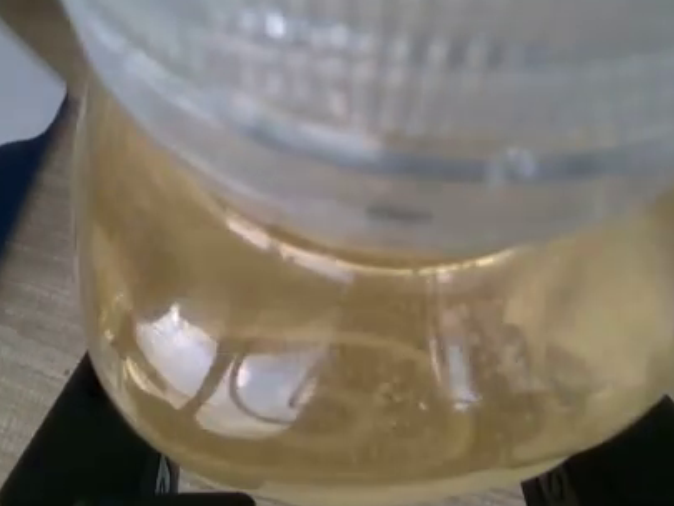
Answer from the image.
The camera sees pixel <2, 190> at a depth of 8 in.
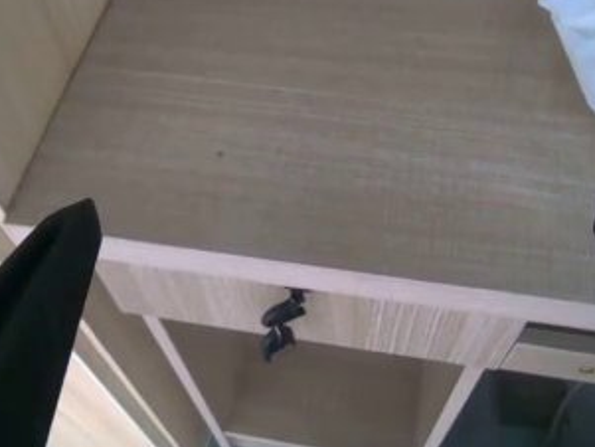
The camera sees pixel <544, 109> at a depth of 16 in.
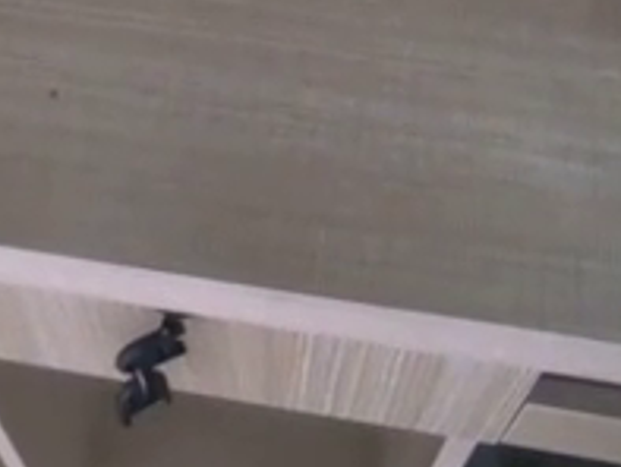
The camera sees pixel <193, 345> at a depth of 16 in.
